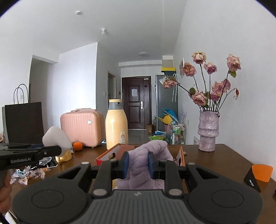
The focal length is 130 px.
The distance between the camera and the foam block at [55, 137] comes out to 22 cm.
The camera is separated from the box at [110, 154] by 56 cm.
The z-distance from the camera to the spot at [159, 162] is 10 cm.
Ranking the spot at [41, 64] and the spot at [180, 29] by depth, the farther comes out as the spot at [41, 64].
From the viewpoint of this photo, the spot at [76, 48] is 277 cm away.
